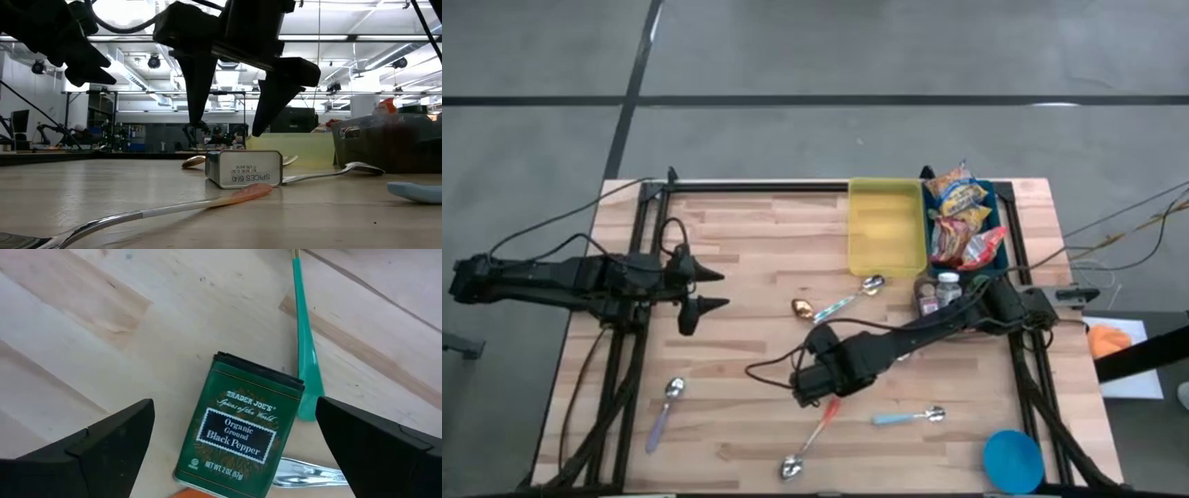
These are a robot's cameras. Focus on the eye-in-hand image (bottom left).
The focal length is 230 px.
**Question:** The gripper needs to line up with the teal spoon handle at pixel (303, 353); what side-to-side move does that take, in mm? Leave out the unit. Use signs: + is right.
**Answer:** 48

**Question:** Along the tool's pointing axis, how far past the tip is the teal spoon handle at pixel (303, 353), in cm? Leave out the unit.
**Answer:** 5.6

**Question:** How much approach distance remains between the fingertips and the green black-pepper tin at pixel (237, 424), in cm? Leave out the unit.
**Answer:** 1.8

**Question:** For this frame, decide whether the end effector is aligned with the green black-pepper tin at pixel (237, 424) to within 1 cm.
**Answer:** nope

